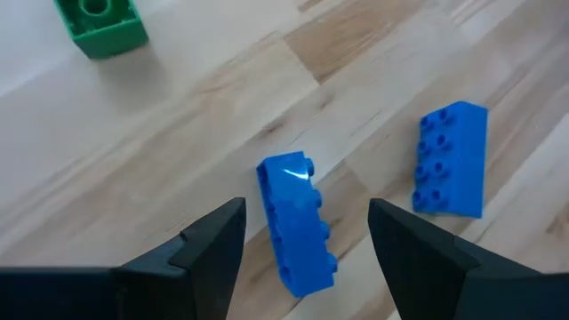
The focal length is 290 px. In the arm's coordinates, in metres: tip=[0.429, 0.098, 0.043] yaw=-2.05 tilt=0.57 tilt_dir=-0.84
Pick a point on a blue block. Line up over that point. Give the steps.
Blue block: at (297, 224)
Where the gripper would land: (297, 213)
Offset right in the picture ≈ 0.000 m
Offset up in the picture ≈ -0.004 m
Picture right, in the arm's axes = (cos(yaw), sin(yaw)) = (cos(-2.05), sin(-2.05)) = (-0.461, -0.887)
Picture up, in the arm's axes = (-sin(yaw), cos(yaw)) = (0.887, -0.461)
Move = offset right × picture right + offset up × picture up = 0.000 × (-0.461, -0.887) + (-0.004) × (0.887, -0.461) = (-0.004, 0.002) m
Goal = tip + move = (0.429, 0.098) + (-0.004, 0.002) = (0.425, 0.100) m
Distance to move = √((-0.004)² + 0.002²) = 0.004 m
Lined up to begin with (within 0.02 m)? 0.004 < 0.02, so yes
